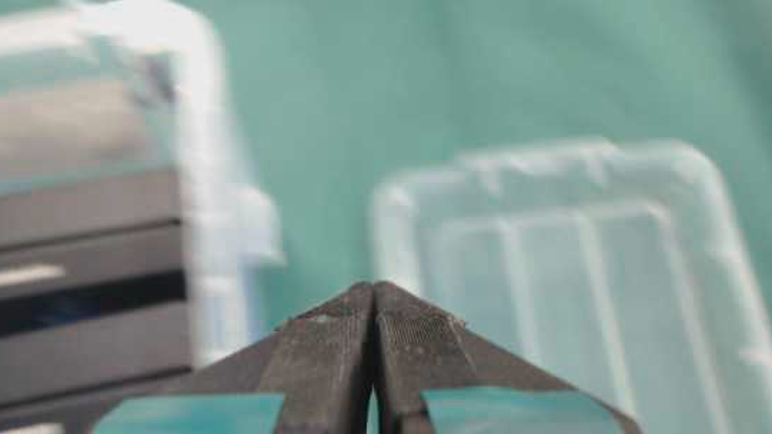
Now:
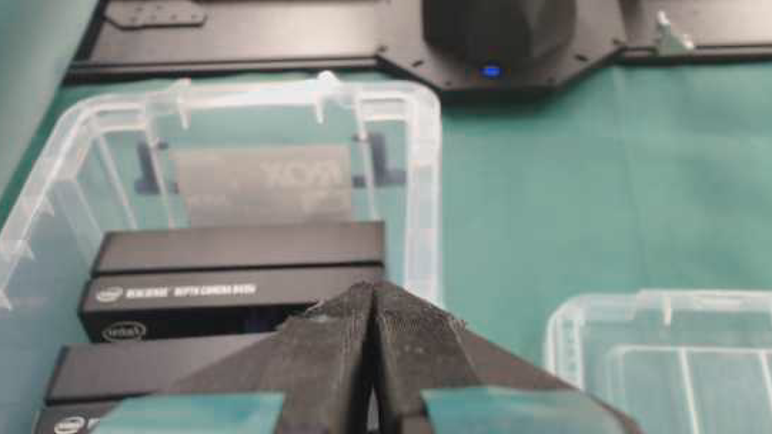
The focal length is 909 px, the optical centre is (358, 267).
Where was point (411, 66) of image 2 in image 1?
out of view
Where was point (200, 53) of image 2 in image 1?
out of view
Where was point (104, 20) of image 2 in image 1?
out of view
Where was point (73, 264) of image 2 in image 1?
out of view
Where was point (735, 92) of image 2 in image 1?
out of view
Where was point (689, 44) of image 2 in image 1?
out of view
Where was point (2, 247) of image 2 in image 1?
out of view
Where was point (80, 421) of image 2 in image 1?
out of view
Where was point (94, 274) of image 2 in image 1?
out of view
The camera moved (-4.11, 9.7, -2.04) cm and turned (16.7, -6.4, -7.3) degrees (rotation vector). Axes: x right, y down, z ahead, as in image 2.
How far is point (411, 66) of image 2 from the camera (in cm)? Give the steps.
In image 1: out of view, so can't triangulate
Depth ≈ 71.0 cm
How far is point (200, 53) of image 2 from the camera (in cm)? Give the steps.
In image 1: out of view, so can't triangulate
Depth ≈ 79.2 cm
